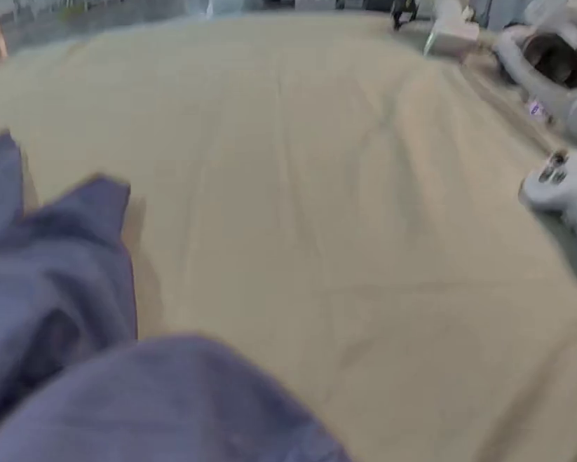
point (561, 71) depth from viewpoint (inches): 20.0
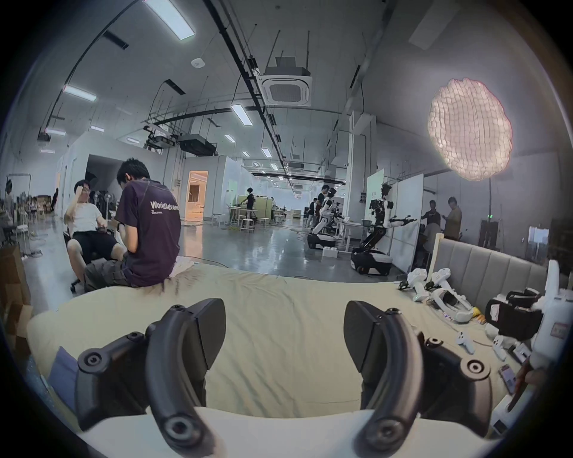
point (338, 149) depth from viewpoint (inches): 258.0
